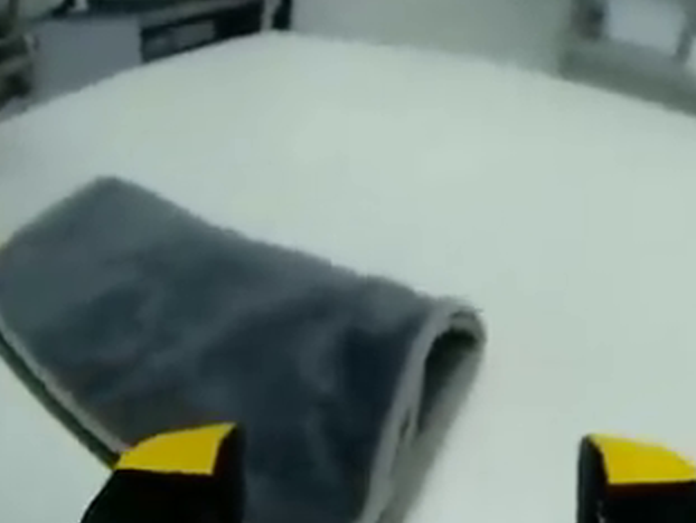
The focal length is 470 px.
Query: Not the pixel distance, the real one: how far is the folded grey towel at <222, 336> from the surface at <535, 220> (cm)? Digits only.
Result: 30.1
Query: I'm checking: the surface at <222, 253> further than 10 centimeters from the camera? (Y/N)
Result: Y
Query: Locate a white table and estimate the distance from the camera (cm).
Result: <547, 202>, 43.8 centimeters
